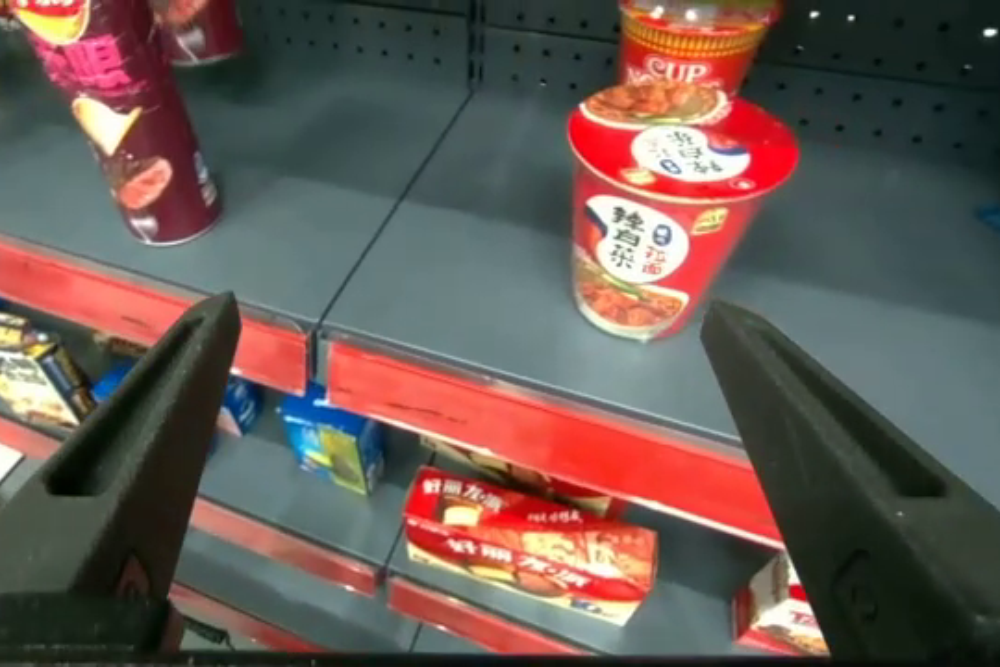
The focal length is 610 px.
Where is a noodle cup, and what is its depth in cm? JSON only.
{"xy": [676, 178], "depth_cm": 26.3}
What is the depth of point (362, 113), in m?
0.507
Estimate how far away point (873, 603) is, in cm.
7.6
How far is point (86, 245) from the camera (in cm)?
40.7
